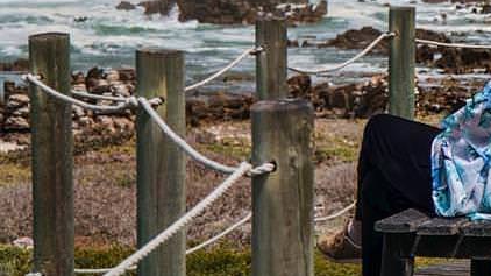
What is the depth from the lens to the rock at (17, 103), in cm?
1775.0
